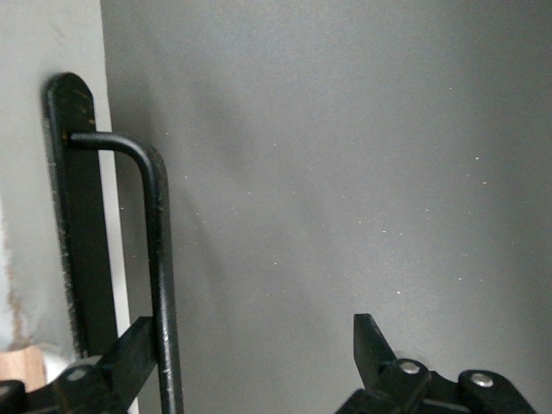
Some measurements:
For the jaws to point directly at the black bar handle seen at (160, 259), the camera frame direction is up.
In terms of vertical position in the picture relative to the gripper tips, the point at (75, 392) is further down.
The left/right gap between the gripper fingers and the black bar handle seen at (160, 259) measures 1.5 inches to the left.
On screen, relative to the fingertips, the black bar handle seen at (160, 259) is higher.
